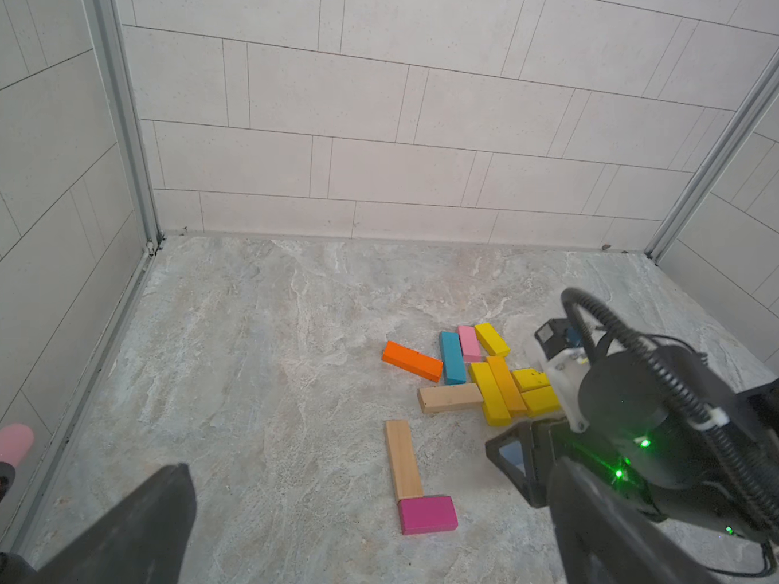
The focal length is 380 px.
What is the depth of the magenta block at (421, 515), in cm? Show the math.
Actual size: about 6.0 cm
Opposite edges: (400, 517), (455, 512)
Size in pixels = sqrt((455 - 400)^2 + (517 - 512)^2) = 55 px
Depth = focal length * actual size / size in pixels = 380 * 6.0 / 55 = 41.5 cm
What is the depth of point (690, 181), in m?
0.879
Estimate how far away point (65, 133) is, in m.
0.472
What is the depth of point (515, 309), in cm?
69.2
